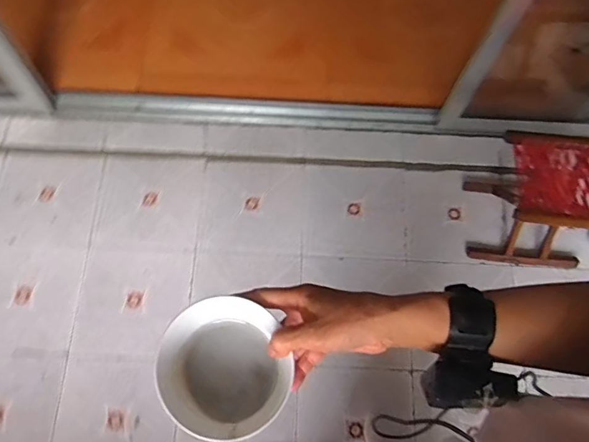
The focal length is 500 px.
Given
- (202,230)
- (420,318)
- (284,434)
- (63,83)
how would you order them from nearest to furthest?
(420,318) → (284,434) → (202,230) → (63,83)

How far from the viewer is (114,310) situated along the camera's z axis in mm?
1316

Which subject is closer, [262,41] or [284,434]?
[284,434]

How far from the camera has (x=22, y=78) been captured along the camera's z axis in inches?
52.24

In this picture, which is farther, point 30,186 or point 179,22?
point 179,22

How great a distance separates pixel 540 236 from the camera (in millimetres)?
1449

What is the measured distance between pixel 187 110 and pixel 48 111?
0.409m

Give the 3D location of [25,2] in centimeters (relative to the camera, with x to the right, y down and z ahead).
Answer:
(-88.2, -71.6, 161.2)

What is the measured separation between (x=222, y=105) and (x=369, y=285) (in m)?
0.705

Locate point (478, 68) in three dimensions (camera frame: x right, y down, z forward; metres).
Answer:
(0.572, -0.472, 1.548)

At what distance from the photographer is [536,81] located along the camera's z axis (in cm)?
162.2

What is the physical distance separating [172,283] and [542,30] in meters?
1.489

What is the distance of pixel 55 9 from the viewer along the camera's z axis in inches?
64.30

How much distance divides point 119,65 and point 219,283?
82.7 cm

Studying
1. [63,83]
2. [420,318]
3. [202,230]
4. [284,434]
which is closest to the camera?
[420,318]

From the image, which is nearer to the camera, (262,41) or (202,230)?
(202,230)

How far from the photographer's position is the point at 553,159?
1215 millimetres

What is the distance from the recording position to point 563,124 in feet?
4.997

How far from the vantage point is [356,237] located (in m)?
1.436

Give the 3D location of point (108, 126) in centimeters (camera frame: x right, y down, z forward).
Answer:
(-56.0, -28.5, 148.3)

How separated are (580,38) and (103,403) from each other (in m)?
1.820

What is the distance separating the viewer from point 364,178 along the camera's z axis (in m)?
1.485

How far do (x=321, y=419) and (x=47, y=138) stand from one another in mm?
1111
